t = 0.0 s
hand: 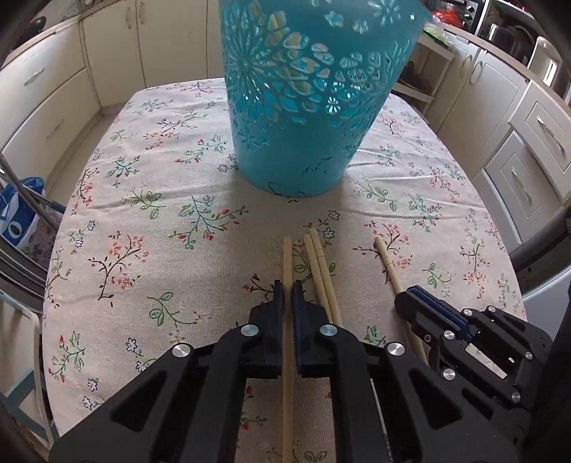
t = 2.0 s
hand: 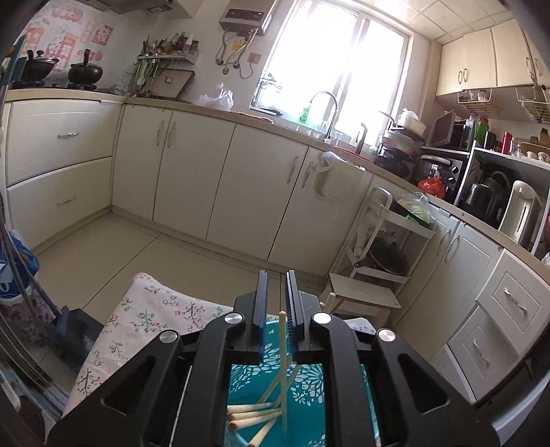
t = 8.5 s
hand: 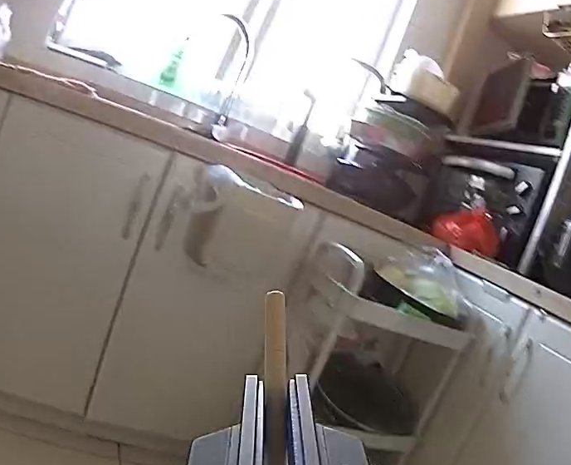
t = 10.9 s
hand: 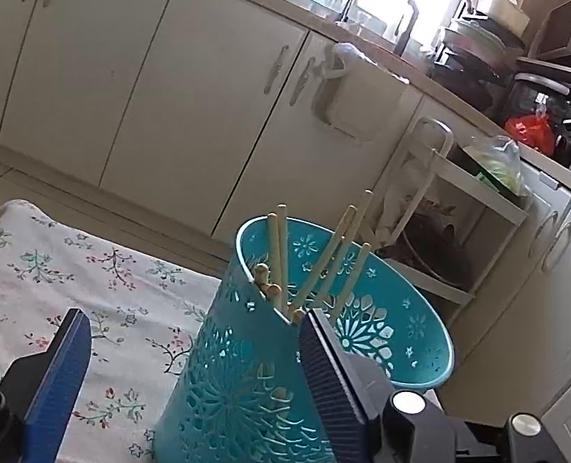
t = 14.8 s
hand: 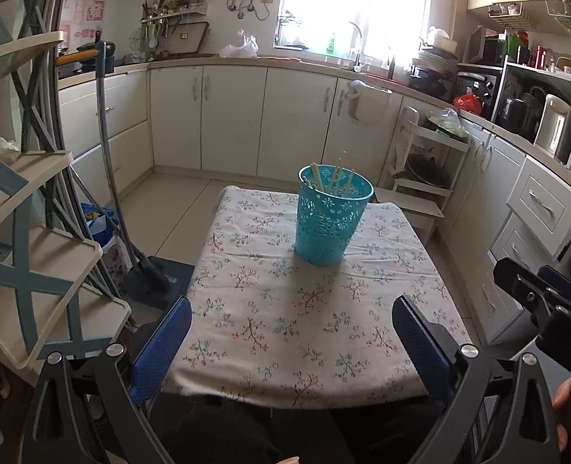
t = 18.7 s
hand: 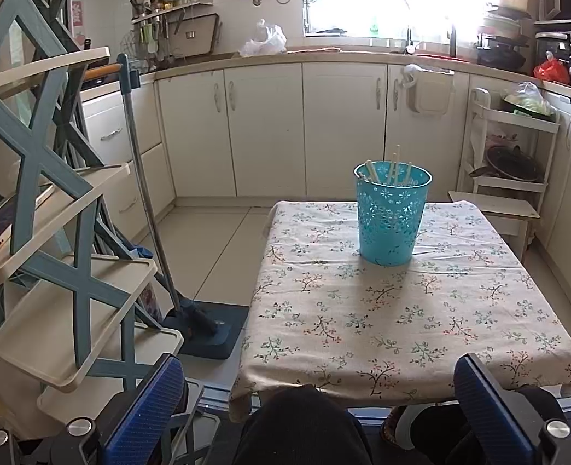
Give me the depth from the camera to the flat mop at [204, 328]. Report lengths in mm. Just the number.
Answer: 959
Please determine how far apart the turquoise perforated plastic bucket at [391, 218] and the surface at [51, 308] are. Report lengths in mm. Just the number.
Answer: 575
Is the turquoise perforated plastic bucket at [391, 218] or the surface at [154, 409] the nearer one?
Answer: surface at [154, 409]
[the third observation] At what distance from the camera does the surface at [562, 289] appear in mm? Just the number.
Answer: 1149
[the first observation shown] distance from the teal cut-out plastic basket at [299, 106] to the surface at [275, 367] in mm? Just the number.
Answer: 118
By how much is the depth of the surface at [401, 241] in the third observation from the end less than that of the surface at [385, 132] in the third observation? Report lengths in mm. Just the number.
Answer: 328
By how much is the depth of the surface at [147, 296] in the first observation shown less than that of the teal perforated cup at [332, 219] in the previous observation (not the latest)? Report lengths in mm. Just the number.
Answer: 288
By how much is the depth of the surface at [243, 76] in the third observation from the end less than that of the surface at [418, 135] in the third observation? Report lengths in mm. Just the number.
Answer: 384
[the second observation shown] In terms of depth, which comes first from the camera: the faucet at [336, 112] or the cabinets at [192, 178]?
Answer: cabinets
